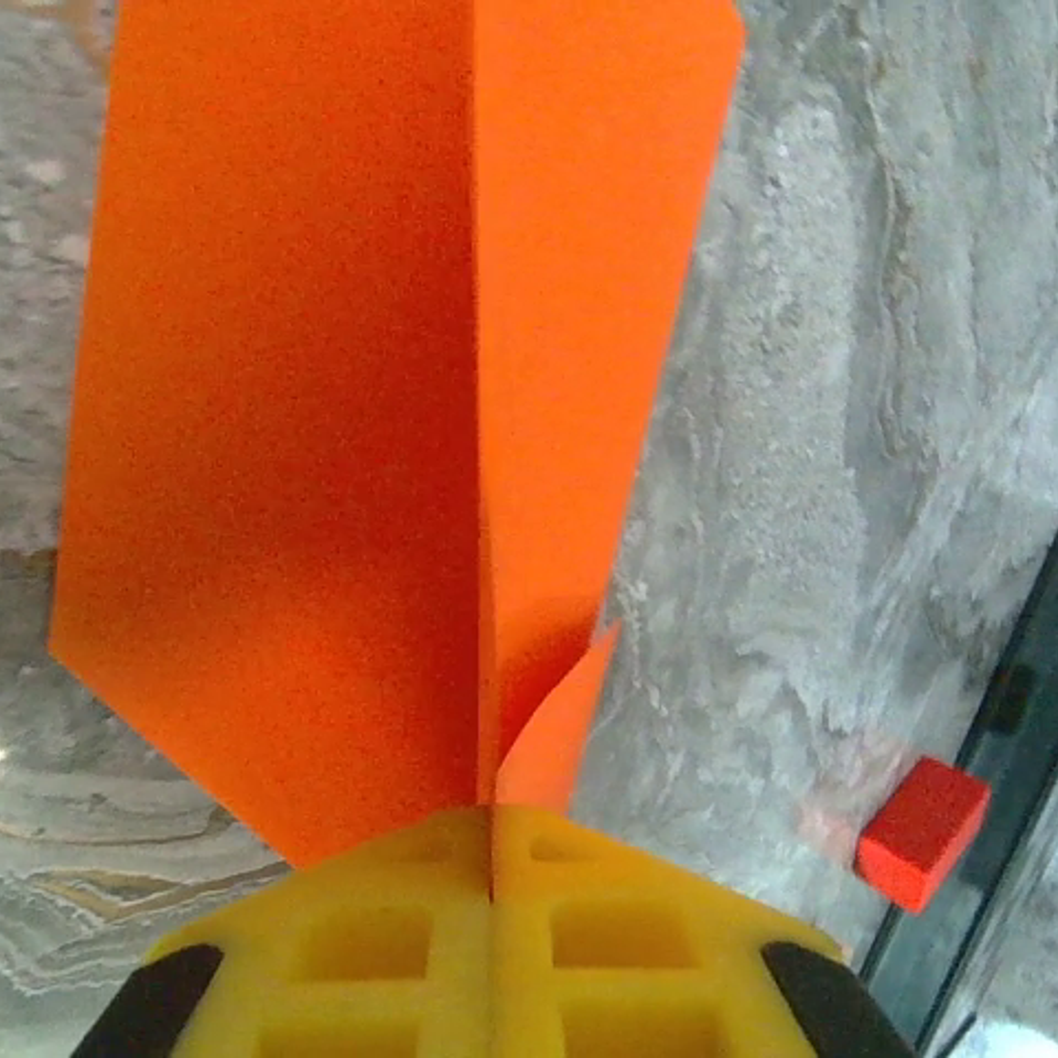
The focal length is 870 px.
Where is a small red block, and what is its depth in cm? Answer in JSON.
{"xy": [922, 829], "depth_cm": 36.8}
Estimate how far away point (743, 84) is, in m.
0.144
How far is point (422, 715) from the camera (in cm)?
12.2
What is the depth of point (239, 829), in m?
0.126
